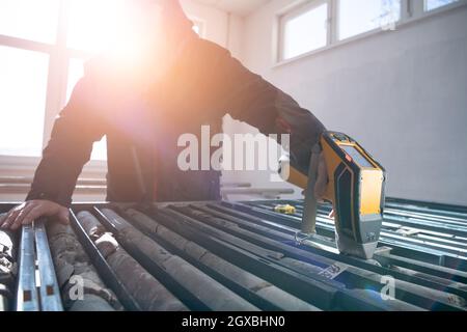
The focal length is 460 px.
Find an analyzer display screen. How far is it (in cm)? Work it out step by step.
Location: (357, 156)
Edge pixels: (340, 145), (374, 167)
Apparent span = √((374 - 340)² + (167 - 145)²) = 40 px
Real span ≈ 8.2 cm
Depth = focal length × real span / apparent span = 460 × 8.2 / 40 = 94.3 cm
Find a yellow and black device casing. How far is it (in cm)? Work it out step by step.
Location: (351, 193)
Edge pixels: (334, 132), (368, 258)
Apparent span = √((368 - 334)² + (258 - 132)²) = 131 px
Real span ≈ 26.4 cm
Depth = focal length × real span / apparent span = 460 × 26.4 / 131 = 92.7 cm
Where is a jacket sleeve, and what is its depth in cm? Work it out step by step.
Location: (268, 109)
Edge pixels: (217, 66), (311, 147)
Apparent span = √((311 - 217)² + (147 - 66)²) = 124 px
Real span ≈ 34.5 cm
Depth = focal length × real span / apparent span = 460 × 34.5 / 124 = 128.0 cm
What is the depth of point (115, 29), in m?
1.519
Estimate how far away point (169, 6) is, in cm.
149.1
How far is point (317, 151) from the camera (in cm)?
100.0
